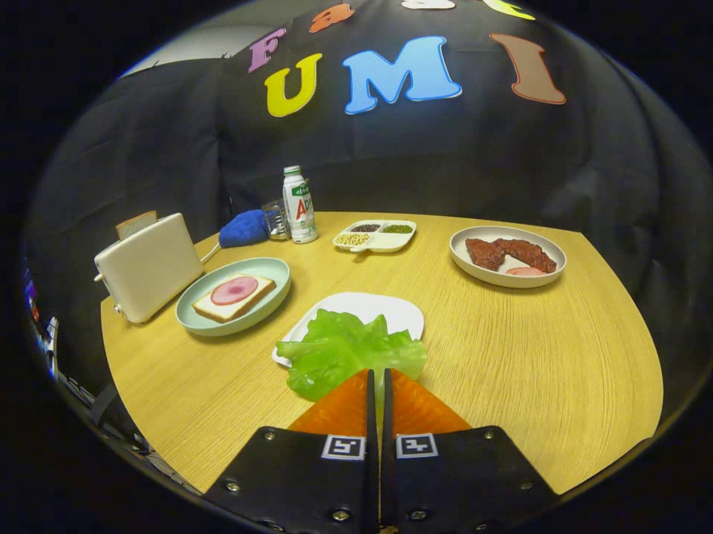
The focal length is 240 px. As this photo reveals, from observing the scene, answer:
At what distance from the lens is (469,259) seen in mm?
385

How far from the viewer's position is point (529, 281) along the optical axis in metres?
0.275

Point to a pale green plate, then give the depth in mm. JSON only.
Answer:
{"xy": [274, 273], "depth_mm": 405}

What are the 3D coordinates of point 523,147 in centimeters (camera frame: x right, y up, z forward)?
(40.3, 35.4, 43.1)

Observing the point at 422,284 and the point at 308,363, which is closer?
the point at 308,363

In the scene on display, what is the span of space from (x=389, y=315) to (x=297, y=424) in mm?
216

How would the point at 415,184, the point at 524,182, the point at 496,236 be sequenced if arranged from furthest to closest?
the point at 415,184 → the point at 524,182 → the point at 496,236

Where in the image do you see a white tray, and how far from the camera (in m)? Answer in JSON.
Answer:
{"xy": [382, 305], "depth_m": 0.302}

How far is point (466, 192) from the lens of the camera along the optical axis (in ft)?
1.887

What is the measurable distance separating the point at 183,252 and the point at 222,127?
100.4 centimetres

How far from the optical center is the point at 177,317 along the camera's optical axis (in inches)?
10.63

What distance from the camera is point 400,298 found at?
0.322 meters

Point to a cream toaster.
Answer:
(149, 268)

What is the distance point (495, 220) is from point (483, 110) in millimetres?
356

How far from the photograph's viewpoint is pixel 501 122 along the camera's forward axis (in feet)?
1.370

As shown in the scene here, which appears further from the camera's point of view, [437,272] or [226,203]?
[226,203]

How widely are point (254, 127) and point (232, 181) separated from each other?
34.8 centimetres

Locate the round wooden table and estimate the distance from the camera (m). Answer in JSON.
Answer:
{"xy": [531, 356], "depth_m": 0.182}

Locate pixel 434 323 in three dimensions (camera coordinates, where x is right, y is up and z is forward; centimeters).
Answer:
(8.9, -7.5, 26.4)

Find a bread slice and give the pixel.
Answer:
(135,222)

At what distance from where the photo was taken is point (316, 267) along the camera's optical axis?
1.463 ft

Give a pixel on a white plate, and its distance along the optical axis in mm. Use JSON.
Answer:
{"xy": [471, 271], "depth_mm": 328}

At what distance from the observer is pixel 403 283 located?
357 millimetres
